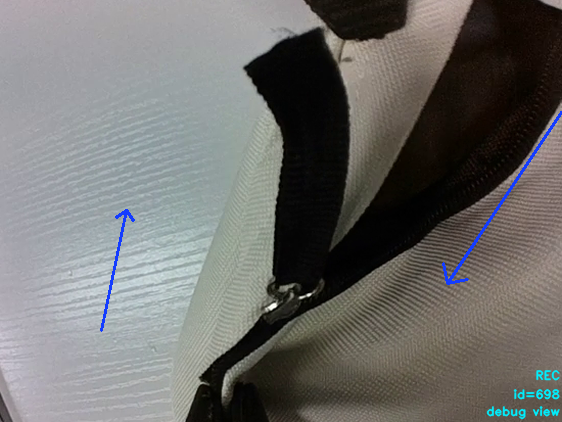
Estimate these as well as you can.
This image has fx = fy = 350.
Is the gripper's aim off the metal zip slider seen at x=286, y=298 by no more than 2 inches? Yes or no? Yes.
